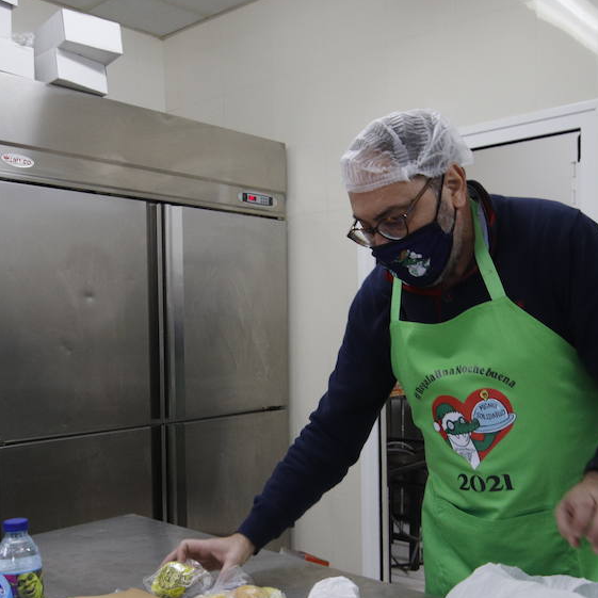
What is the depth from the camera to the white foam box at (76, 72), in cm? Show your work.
Edge pixels: (34, 62), (107, 79)
Real span across the line of sight ≈ 29.0 cm
Span in pixels = sqrt((107 - 34)^2 + (79 - 62)^2) = 75 px
Focal length ≈ 790 px
Distance = focal length * real span / span in pixels = 790 * 29.0 / 75 = 305.5 cm
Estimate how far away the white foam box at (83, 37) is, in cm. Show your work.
Edge pixels: (34, 32), (123, 48)
Real span across the line of sight ≈ 34.5 cm
Span in pixels = sqrt((123 - 34)^2 + (48 - 32)^2) = 90 px
Distance = focal length * real span / span in pixels = 790 * 34.5 / 90 = 302.8 cm
